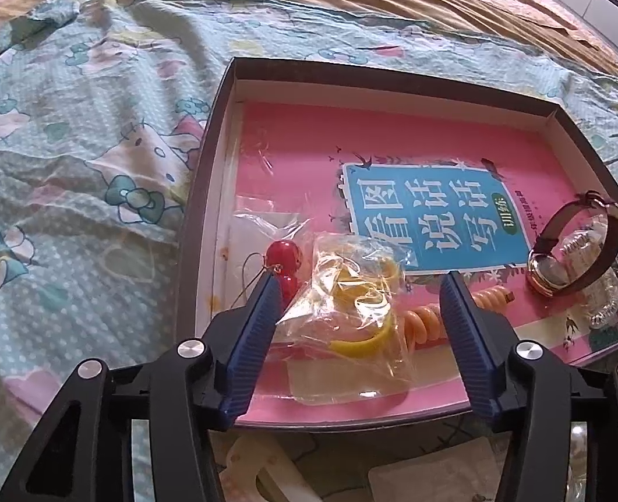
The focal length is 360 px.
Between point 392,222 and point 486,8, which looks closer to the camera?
point 392,222

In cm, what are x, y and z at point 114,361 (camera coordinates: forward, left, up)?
(14.3, 9.0, -5.4)

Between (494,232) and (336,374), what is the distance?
136 mm

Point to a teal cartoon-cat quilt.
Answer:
(45, 149)

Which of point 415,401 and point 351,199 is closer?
point 415,401

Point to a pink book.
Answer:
[295,149]

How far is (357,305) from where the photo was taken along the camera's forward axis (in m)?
0.141

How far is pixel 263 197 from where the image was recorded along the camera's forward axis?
0.205m

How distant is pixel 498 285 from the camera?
0.621ft

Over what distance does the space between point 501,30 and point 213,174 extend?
54.4 cm

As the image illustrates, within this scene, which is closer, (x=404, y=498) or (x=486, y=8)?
(x=404, y=498)

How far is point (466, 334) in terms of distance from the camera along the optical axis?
3.57 inches

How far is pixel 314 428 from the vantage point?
0.111m

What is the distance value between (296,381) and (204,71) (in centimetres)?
24.9

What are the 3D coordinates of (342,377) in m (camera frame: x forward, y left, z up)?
(0.155, -0.013, -0.057)

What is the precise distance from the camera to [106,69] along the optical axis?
263mm

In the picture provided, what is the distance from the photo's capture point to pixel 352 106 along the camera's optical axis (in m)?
0.257

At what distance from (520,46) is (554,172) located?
11.59 inches

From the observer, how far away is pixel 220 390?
0.077m
